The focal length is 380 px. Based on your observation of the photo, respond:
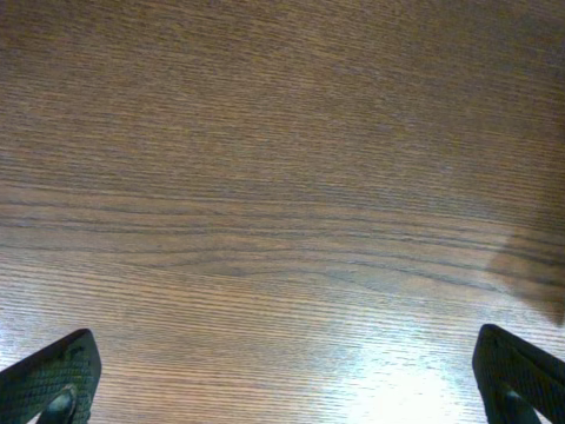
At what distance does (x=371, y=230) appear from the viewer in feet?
0.623

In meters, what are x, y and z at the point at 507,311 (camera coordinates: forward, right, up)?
(0.206, 0.124, -0.055)

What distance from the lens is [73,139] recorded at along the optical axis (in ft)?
0.557

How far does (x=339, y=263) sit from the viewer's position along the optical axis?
192mm

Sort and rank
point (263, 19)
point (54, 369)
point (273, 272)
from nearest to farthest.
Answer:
1. point (54, 369)
2. point (263, 19)
3. point (273, 272)

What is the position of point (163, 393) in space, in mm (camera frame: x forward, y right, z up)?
(199, -62, -95)

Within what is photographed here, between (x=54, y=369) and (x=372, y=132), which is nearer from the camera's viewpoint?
(x=54, y=369)

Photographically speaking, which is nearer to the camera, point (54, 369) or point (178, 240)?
point (54, 369)

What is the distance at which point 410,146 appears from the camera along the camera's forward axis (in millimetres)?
183

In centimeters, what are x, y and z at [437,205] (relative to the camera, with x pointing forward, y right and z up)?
(19.0, 7.8, 0.3)

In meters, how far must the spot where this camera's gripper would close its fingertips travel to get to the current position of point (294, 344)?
0.110

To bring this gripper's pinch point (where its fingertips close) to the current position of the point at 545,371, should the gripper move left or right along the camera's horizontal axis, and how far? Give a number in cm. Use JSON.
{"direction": "right", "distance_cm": 4.8}

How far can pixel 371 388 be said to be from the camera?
0.686 feet

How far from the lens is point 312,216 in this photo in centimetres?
18.6

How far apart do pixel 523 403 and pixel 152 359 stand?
167 mm

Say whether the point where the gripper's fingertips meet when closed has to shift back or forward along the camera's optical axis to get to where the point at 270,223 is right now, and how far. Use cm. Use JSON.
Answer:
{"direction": "forward", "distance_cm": 9.0}

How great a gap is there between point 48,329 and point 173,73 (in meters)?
0.136

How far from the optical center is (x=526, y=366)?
74 mm

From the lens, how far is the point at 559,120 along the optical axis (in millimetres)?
186

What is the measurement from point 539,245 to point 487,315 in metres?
0.046

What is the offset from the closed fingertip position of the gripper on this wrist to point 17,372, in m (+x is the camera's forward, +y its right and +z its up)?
(-0.024, -0.050, 0.004)

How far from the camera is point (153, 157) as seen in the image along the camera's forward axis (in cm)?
17.4

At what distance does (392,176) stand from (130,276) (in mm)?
136

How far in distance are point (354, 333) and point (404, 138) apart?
0.339 ft

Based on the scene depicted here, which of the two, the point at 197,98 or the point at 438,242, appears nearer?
the point at 197,98

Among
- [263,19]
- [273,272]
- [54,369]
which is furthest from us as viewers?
[273,272]

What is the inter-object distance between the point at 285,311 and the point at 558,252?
0.493ft
